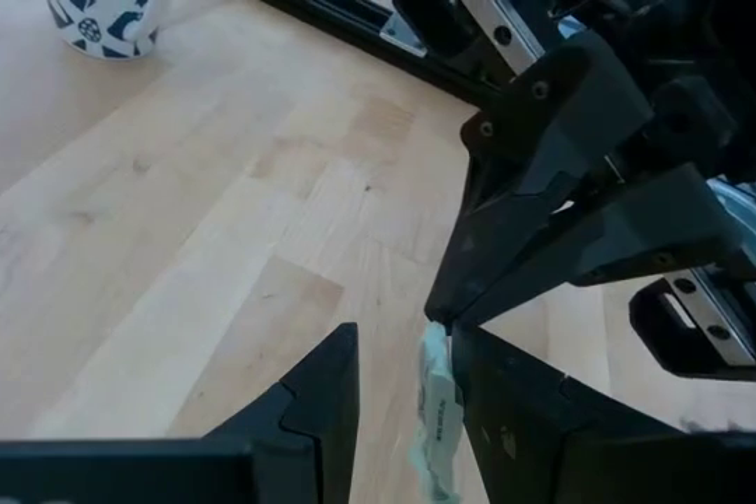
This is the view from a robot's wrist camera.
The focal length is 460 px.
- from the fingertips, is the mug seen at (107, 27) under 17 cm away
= no
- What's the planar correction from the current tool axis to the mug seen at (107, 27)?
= left 18.7 cm, then up 9.9 cm
